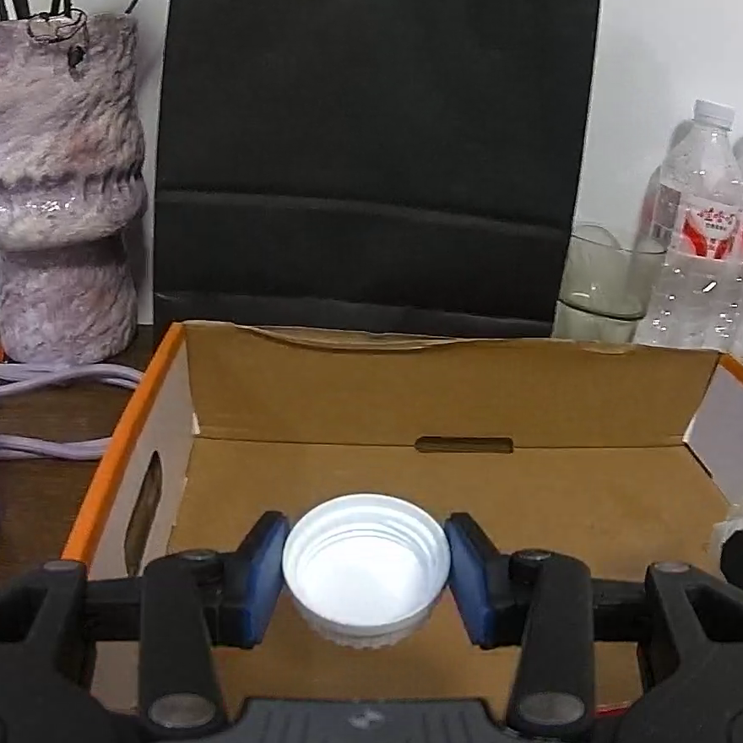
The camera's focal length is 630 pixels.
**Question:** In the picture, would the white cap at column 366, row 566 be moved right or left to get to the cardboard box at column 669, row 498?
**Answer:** right

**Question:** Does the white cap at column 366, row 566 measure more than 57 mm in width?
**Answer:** no

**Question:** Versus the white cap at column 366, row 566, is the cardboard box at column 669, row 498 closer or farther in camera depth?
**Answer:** farther

